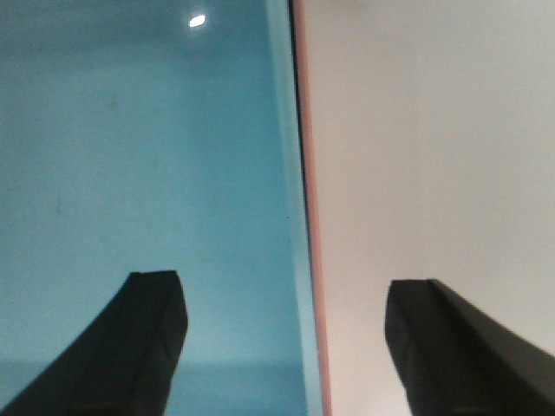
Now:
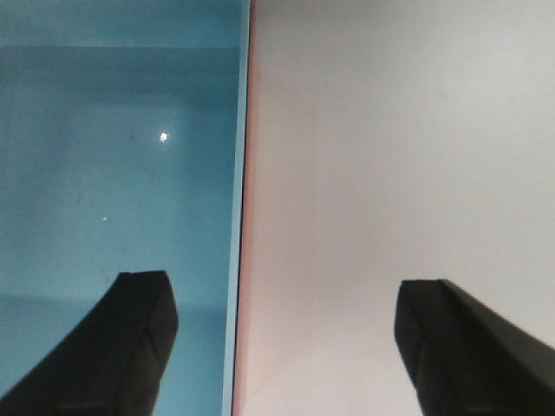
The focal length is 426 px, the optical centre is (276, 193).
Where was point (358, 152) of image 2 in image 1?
[478, 81]
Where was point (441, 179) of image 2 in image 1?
out of view
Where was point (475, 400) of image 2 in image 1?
on the gripper
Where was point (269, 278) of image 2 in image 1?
[356, 279]
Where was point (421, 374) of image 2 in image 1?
on the gripper
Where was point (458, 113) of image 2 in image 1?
out of view
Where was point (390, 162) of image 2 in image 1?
[532, 90]
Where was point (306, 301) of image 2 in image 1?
hidden
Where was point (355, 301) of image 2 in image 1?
[487, 303]
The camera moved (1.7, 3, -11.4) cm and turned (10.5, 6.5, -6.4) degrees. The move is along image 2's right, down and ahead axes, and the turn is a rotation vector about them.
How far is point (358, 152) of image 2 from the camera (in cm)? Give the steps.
Match in image 1: (478, 81)
Lens distortion: small
Without the rotation = (478, 81) rotated by (-10.5, -6.5, 6.4) degrees = (423, 183)
Disparity in x = 423 − 358 = 65 px
Pixels from centre = 423 − 276 = 147 px
Depth = (focal length × move right − pixels from centre × move ahead) / disparity = (426 × 1.7 − 147 × (-11.4)) / 65 = (724.2 − (-1675.8)) / 65 = 2400 / 65 = 36.9 cm
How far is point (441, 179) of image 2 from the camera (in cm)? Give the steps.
Match in image 1: out of view, so can't triangulate
Estimated depth ≈ 36.5 cm
